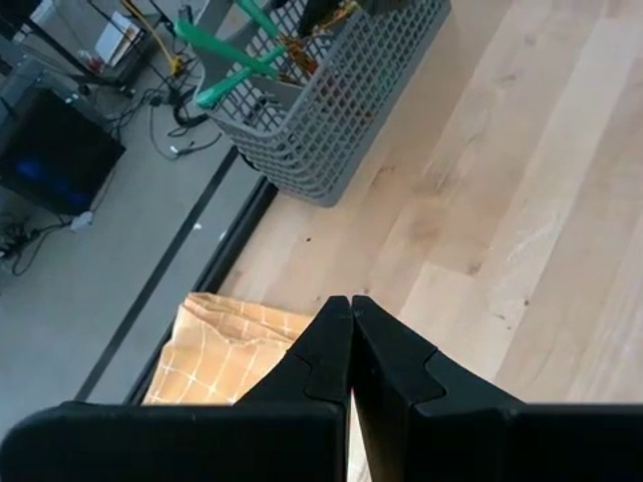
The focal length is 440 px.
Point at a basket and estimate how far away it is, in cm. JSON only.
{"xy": [300, 129], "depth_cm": 39.7}
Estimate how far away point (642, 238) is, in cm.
32.8
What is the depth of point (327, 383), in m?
0.064
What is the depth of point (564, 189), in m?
0.371
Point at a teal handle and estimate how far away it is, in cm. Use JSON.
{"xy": [193, 35], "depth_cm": 36.9}
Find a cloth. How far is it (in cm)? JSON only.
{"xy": [236, 335], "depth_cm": 43.7}
